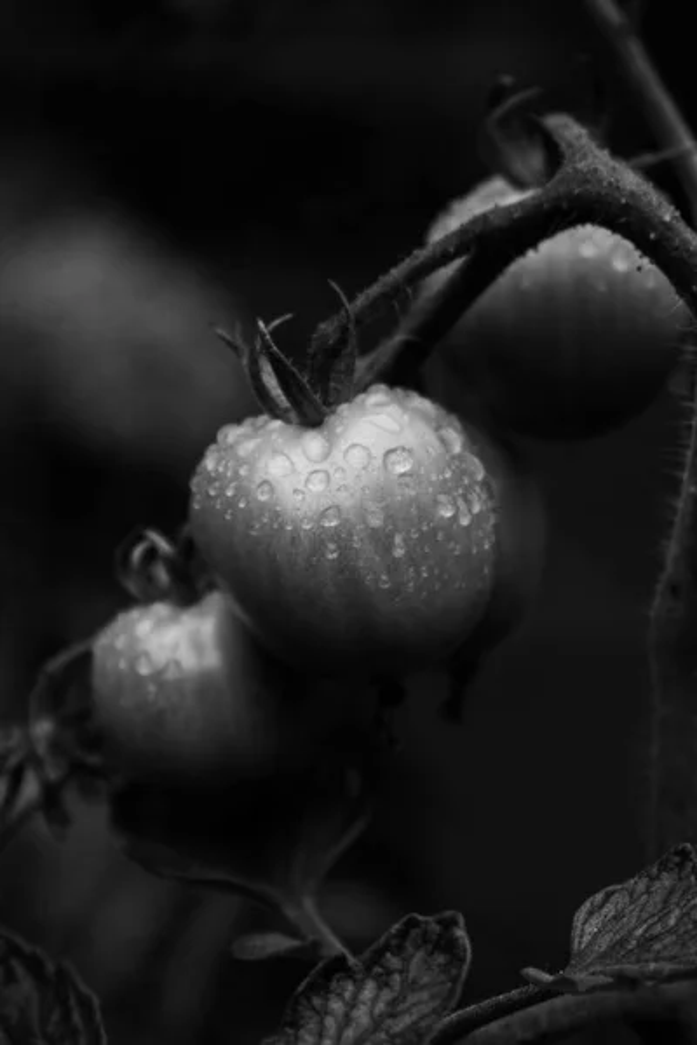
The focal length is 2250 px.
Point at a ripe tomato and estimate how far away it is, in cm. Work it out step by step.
Position in the image: (354, 532)
Opposite edges: (194, 504), (497, 559)
Size in the image = √((497 - 194)² + (559 - 504)²) = 308 px
Actual size ≈ 6.0 cm
Depth = focal length · actual size / size in the image = 2250 · 6.0 / 308 = 43.8 cm
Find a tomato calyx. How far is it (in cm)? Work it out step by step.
Position in the image: (290, 378)
Opposite edges: (243, 366), (354, 375)
Size in the image = √((354 - 243)² + (375 - 366)²) = 111 px
Actual size ≈ 2.2 cm
Depth = focal length · actual size / size in the image = 2250 · 2.2 / 111 = 44.6 cm
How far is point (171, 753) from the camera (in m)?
0.473
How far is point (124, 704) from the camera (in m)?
0.473
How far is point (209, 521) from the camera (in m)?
0.443
